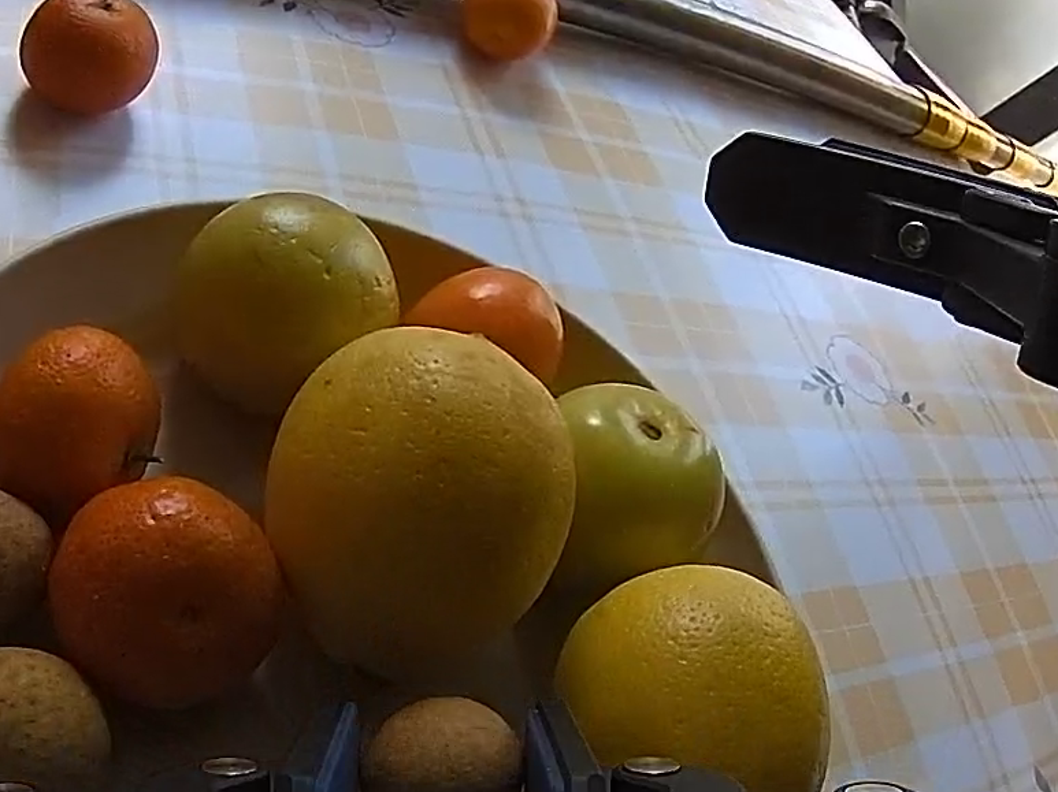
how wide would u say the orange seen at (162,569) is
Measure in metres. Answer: 0.038 m
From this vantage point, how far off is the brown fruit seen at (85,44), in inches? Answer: 9.3 in
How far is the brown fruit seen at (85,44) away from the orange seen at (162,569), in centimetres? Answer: 15.6 cm
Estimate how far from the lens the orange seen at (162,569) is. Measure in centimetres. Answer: 15.7 cm
